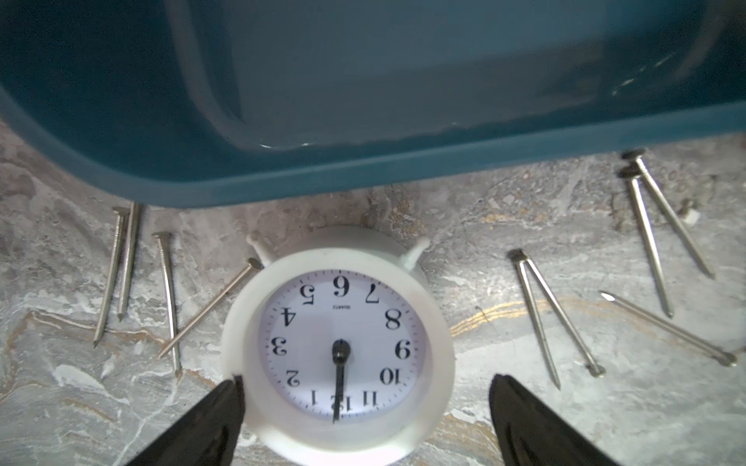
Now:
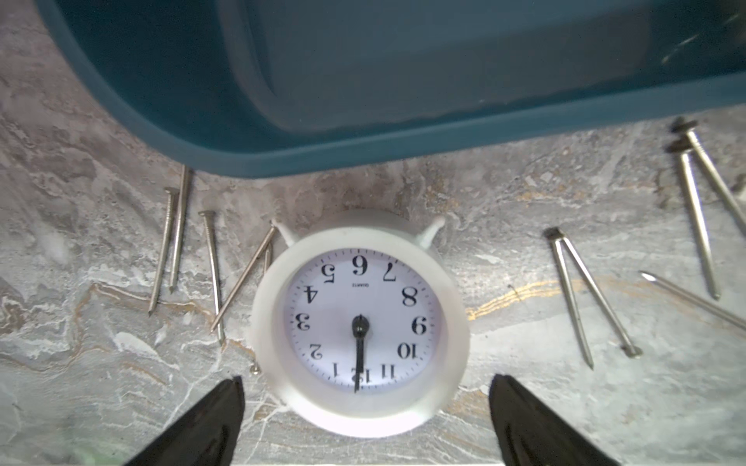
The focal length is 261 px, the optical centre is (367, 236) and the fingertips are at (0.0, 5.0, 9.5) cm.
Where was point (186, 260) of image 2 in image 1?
[138, 284]
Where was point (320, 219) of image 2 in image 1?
[284, 241]
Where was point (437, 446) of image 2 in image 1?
out of view
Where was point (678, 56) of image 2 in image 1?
[626, 90]
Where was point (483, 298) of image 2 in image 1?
[451, 320]
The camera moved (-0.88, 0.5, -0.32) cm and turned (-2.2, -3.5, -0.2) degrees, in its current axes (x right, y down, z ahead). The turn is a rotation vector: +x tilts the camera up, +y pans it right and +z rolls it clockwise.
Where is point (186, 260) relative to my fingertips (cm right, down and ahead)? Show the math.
Same point in image 1: (138, 284)
Lens distortion: small
With the camera's turn undone = (138, 284) rotated by (2.2, 3.5, 0.2) degrees = (166, 271)
Shift in x = 166 - 186 = -20 px
Pixels from centre = 166 - 367 = -201 px
Depth = (focal length × move right - pixels from centre × move ahead) / shift = (261 × (-0.88) - (-201) × (-0.32)) / (-20) = (-229.68 - 64.32) / (-20) = -294 / (-20) = 14.7 cm
Right of the camera = (x - centre x) × depth / focal length = (186 - 367) × 14.7 / 261 = -10.2 cm
Down from the camera = (y - centre y) × depth / focal length = (260 - 236) × 14.7 / 261 = 1.4 cm
From the fingertips = (right, down, depth) - fingertips = (-10.2, 1.4, 14.7) - (0.0, 5.0, 9.5) = (-10.2, -3.6, 5.2) cm
Would closing now pinch that exact spot? no
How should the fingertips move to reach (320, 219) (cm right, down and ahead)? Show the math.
Same point in image 1: (284, 241)
Lens distortion: small
With the camera's turn undone = (284, 241) rotated by (2.2, 3.5, 0.2) degrees = (301, 231)
Shift in x = 301 - 320 = -19 px
Pixels from centre = 301 - 367 = -66 px
Depth = (focal length × move right - pixels from centre × move ahead) / shift = (261 × (-0.88) - (-66) × (-0.32)) / (-19) = (-229.68 - 21.12) / (-19) = -250.8 / (-19) = 13.2 cm
Right of the camera = (x - centre x) × depth / focal length = (320 - 367) × 13.2 / 261 = -2.4 cm
Down from the camera = (y - centre y) × depth / focal length = (219 - 236) × 13.2 / 261 = -0.9 cm
From the fingertips = (right, down, depth) - fingertips = (-2.4, -0.9, 13.2) - (0.0, 5.0, 9.5) = (-2.4, -5.9, 3.7) cm
Would closing now pinch that exact spot? no
